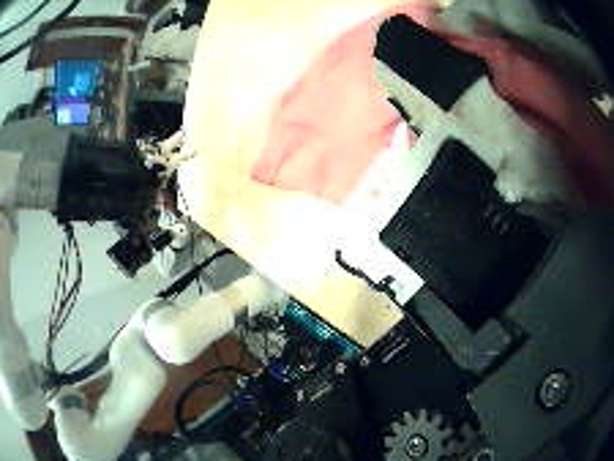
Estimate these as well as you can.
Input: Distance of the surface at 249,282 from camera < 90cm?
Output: yep
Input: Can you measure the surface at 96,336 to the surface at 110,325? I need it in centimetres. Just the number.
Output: 15.3
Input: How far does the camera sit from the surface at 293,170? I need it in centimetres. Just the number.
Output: 33.9
